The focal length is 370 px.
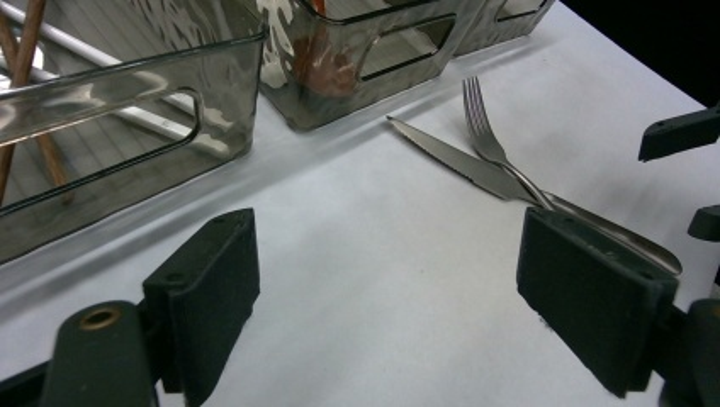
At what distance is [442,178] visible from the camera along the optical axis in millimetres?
242

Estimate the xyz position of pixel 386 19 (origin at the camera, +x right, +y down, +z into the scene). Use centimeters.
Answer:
(1.3, -9.3, 18.5)

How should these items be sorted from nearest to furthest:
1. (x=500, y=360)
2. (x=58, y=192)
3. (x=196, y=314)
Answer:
1. (x=196, y=314)
2. (x=58, y=192)
3. (x=500, y=360)

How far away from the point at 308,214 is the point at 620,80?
41.0 cm

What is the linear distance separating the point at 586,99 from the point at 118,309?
418 millimetres

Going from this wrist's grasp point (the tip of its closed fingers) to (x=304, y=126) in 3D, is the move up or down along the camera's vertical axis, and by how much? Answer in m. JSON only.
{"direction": "up", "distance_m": 0.054}

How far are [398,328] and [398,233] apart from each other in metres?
0.053

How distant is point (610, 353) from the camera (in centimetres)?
7.2

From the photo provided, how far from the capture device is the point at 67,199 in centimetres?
14.0

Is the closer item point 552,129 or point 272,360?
point 272,360

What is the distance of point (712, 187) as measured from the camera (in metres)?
0.343

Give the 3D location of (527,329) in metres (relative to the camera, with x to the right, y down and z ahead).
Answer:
(0.092, 0.069, 0.201)

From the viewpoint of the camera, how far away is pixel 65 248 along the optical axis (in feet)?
0.503

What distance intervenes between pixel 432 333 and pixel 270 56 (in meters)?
0.171

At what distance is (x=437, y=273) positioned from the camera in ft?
0.664

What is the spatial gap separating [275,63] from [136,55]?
0.088 metres

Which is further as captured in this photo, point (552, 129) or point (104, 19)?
point (552, 129)

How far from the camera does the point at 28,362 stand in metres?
0.130

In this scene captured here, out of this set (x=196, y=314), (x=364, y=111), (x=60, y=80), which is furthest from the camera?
(x=364, y=111)

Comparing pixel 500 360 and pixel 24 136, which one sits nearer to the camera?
pixel 24 136

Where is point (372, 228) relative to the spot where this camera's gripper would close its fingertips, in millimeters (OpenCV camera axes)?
(-2, 6, 92)

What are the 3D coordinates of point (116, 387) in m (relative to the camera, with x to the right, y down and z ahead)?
(-0.032, 0.024, 0.047)

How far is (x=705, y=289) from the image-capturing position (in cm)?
26.5

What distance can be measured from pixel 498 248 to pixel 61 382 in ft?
0.710

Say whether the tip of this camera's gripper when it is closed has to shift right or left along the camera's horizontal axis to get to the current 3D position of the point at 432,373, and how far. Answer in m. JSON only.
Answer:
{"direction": "right", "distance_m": 0.024}

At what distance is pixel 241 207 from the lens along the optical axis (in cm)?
18.8

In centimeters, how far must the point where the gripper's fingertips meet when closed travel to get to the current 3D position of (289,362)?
8.3
